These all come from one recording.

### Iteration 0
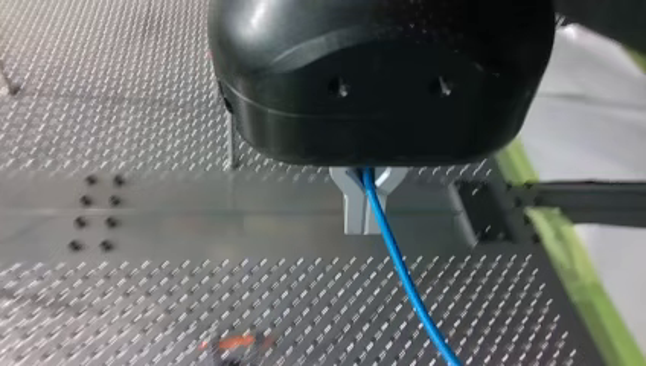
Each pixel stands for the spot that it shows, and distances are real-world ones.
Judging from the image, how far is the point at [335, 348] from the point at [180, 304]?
0.158 m

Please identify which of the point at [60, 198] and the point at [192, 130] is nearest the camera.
the point at [60, 198]


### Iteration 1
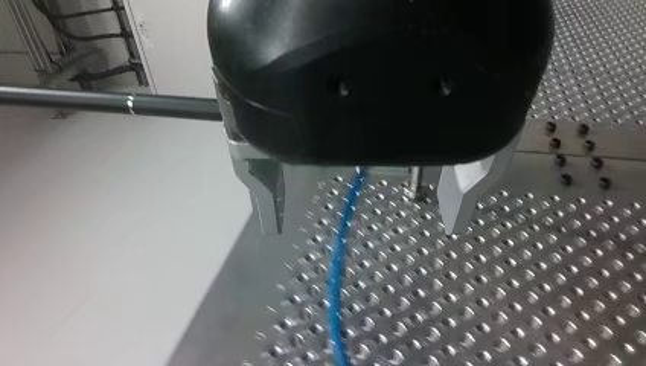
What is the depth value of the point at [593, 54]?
0.608 m

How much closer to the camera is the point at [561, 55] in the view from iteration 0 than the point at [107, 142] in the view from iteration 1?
1.005 m

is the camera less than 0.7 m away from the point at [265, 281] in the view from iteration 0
yes

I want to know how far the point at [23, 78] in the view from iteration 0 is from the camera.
0.622 m

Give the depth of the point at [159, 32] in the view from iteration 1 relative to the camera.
1.805 m

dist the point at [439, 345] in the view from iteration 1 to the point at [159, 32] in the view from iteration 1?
1.833 m

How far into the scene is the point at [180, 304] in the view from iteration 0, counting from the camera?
0.455 m

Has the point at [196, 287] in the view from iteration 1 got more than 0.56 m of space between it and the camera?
yes

